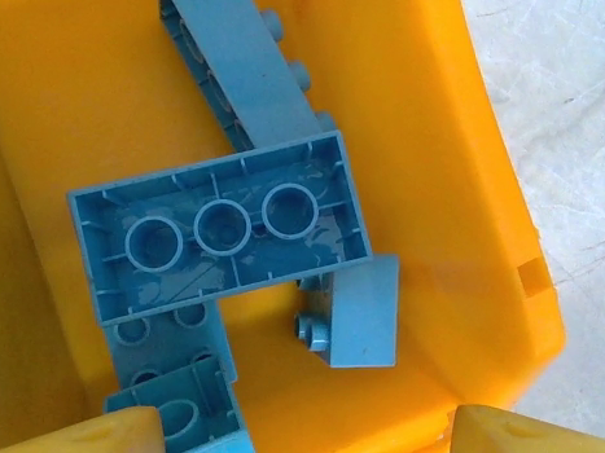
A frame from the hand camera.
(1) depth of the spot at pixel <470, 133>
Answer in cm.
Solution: 10.6 centimeters.
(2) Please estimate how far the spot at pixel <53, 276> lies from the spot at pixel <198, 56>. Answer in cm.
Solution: 7.8 centimeters.
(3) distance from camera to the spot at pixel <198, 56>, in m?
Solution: 0.141 meters.
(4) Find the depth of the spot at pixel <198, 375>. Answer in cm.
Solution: 11.9 centimeters.
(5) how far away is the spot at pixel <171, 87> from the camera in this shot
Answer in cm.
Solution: 16.3 centimeters.
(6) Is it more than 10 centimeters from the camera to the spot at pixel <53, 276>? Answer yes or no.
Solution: Yes.
